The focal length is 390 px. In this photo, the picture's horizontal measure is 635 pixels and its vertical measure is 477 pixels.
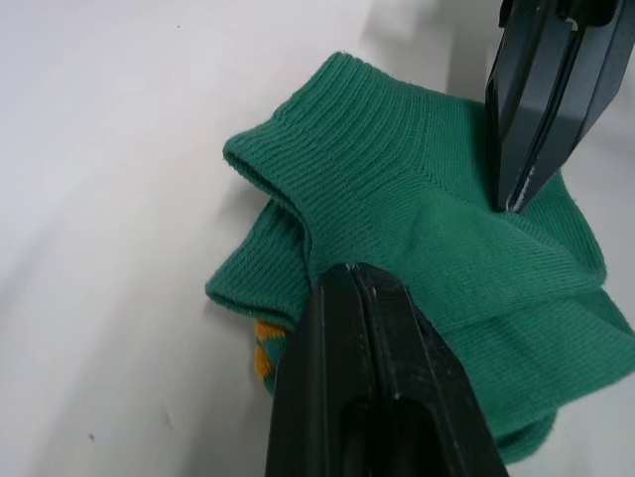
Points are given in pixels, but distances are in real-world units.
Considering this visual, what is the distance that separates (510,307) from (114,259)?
115 mm

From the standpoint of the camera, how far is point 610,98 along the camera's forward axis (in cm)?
10.6

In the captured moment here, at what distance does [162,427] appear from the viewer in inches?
3.98

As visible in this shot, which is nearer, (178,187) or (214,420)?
(214,420)

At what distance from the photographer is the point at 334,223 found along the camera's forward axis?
102 mm

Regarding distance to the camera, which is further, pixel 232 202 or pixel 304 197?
pixel 232 202

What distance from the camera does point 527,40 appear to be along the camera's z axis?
10.8cm

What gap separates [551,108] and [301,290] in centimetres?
8.6

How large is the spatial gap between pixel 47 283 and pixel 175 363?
1.97 inches

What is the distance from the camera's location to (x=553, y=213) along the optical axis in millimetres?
114

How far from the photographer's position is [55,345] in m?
0.11

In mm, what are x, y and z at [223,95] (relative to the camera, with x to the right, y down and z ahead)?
(-38, -57, 158)

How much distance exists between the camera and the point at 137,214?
13.2cm

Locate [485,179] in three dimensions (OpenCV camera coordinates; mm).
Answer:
(51, -18, 118)

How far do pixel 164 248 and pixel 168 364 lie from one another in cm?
3.7

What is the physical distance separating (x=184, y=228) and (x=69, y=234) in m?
0.04

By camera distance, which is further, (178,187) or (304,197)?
(178,187)

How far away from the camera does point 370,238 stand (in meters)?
0.10

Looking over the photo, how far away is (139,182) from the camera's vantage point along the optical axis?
0.452 feet

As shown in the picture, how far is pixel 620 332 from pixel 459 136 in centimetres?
6.9

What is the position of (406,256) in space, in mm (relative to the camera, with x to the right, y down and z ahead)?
(23, 5, 104)
